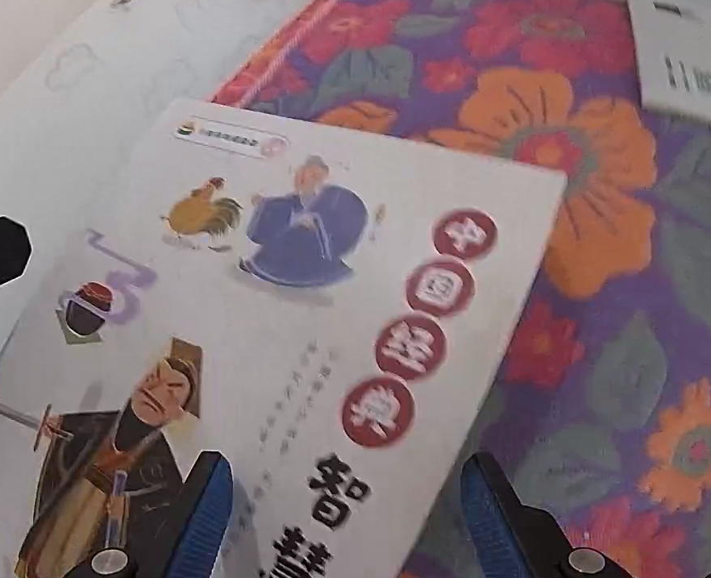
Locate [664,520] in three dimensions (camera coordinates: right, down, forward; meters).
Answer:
(0.091, 0.064, 0.113)

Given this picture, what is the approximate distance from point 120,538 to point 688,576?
17.2cm

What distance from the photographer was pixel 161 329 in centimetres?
15.7

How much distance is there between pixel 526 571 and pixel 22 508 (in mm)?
165

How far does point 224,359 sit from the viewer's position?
0.147 metres

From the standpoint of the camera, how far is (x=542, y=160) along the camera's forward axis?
0.181m

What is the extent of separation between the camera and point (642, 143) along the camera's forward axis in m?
0.176

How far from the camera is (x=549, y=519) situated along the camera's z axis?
0.298 feet

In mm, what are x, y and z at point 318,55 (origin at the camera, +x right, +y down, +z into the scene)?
(-19, -124, 243)

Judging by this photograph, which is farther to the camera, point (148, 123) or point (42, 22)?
point (42, 22)

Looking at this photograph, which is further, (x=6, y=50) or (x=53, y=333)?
(x=6, y=50)

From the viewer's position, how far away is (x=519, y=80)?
0.204 m

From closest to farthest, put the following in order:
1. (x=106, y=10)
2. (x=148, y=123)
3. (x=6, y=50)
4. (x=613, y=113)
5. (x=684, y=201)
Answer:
1. (x=684, y=201)
2. (x=613, y=113)
3. (x=148, y=123)
4. (x=106, y=10)
5. (x=6, y=50)

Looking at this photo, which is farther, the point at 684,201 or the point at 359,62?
the point at 359,62

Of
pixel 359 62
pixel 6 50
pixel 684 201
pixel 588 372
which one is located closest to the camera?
pixel 588 372

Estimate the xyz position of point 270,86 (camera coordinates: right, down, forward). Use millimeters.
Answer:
(-43, -104, 239)

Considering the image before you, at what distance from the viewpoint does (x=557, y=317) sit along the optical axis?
150 millimetres

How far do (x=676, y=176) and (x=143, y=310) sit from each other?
208 mm

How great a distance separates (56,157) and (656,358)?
0.353 m

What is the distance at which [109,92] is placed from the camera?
0.314 metres

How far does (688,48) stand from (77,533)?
34.6 centimetres

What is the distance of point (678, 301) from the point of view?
0.144 m

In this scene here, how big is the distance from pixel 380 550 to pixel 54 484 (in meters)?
0.112
